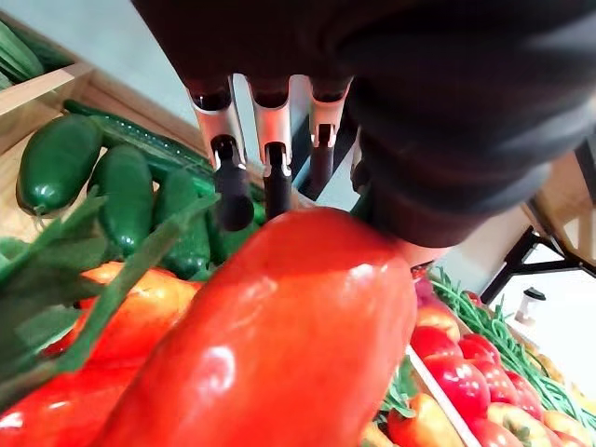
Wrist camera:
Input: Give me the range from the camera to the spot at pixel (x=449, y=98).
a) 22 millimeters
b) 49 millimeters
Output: b)
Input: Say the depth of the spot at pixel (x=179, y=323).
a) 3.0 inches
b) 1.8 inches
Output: a)
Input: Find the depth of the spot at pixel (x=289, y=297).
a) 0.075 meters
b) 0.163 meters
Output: a)
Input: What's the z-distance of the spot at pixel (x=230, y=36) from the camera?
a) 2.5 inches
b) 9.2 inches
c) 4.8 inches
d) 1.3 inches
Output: a)
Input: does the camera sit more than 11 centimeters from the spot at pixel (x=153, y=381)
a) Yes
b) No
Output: b)
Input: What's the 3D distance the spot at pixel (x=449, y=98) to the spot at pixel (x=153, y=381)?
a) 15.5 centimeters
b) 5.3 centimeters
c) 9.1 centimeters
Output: c)
